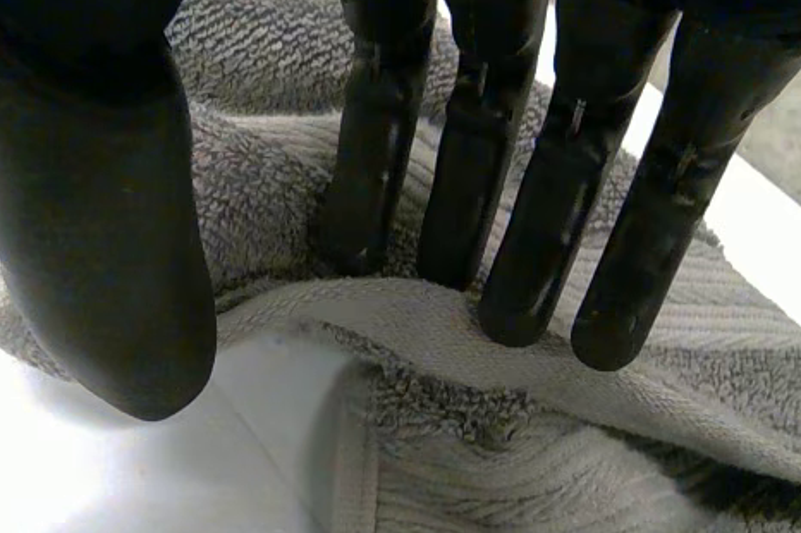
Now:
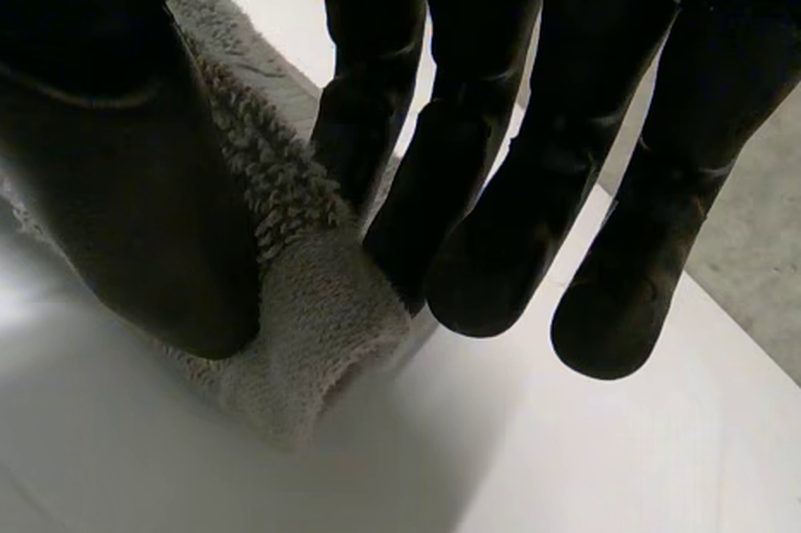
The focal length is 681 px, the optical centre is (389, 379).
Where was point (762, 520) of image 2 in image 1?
out of view
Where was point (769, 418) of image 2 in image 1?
out of view
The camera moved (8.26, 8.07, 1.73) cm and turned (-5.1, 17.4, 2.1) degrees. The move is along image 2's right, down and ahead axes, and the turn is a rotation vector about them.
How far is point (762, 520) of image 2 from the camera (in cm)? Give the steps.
In image 1: out of view, so can't triangulate
Depth ≈ 31.2 cm
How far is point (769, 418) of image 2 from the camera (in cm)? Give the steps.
In image 1: out of view, so can't triangulate
Depth ≈ 42.7 cm
